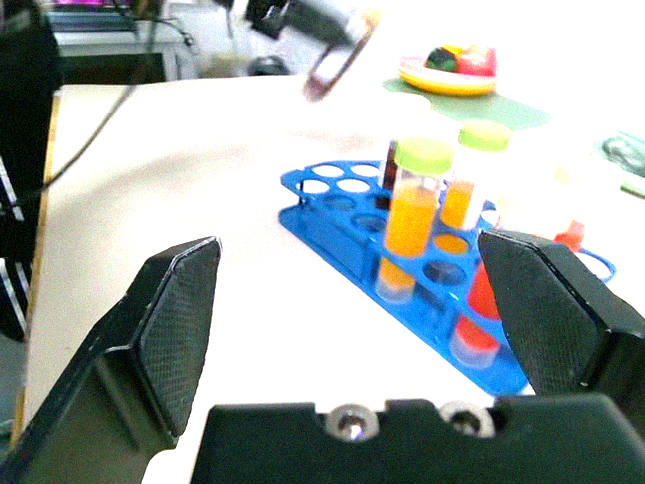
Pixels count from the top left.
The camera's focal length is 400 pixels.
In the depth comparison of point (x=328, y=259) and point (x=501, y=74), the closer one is point (x=328, y=259).
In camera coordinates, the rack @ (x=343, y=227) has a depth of 11.5 in.
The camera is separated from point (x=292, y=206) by 14.9 in.
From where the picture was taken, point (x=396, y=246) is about 10.2 in away.
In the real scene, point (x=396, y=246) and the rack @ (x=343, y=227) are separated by 1.9 in, point to point.
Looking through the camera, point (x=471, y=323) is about 9.0 in away.
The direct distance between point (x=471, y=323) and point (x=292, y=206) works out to 8.1 in.
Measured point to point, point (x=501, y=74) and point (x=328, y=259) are 27.0 in apart.
